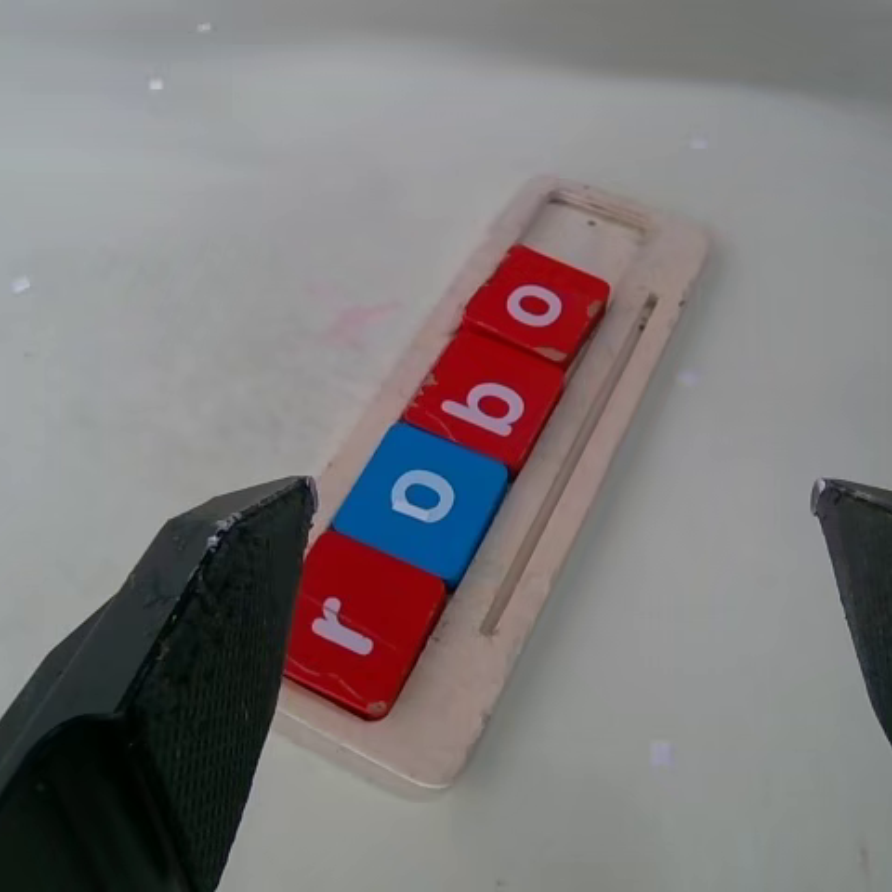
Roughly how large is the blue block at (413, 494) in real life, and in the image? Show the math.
Actual size: about 3.2 cm
Opposite edges: (363, 470), (485, 529)
Size in pixels = sqrt((485 - 363)^2 + (529 - 470)^2) = 136 px
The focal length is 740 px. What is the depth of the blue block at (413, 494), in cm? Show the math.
Distance = focal length * actual size / size in pixels = 740 * 3.2 / 136 = 17.4 cm
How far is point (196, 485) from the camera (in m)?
0.177
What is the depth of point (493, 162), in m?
0.235
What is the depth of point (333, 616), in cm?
15.4
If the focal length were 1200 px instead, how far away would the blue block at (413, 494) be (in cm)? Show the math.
Distance = focal length * actual size / size in pixels = 1200 * 3.2 / 136 = 28.2 cm
